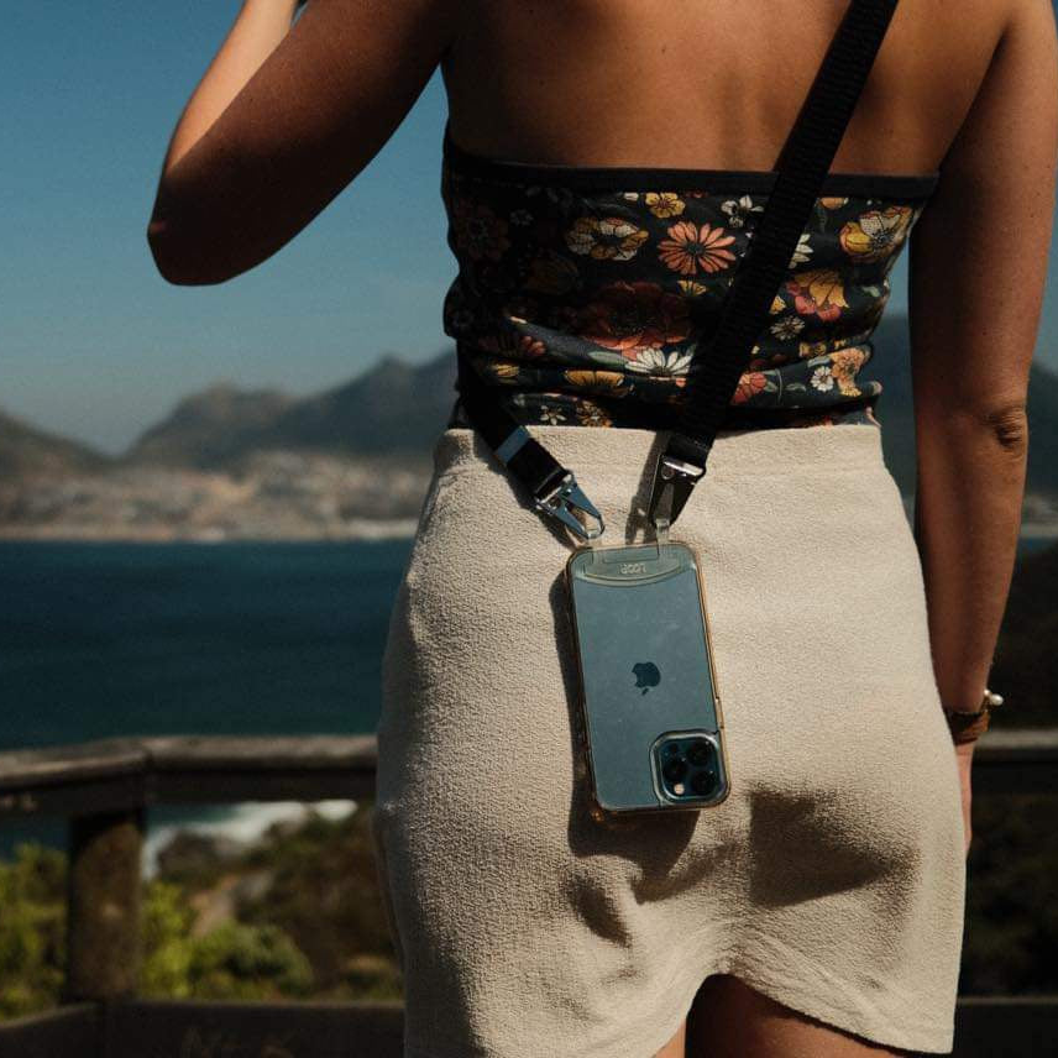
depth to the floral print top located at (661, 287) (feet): 4
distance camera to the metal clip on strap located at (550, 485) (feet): 4
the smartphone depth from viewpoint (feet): 4
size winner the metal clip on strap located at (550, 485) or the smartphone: smartphone
